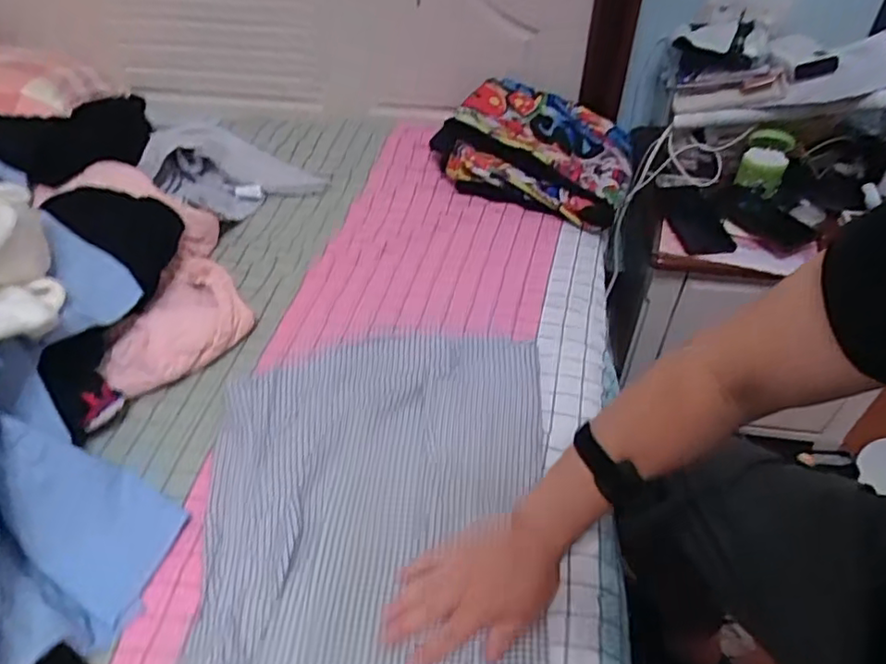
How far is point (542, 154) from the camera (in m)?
0.98
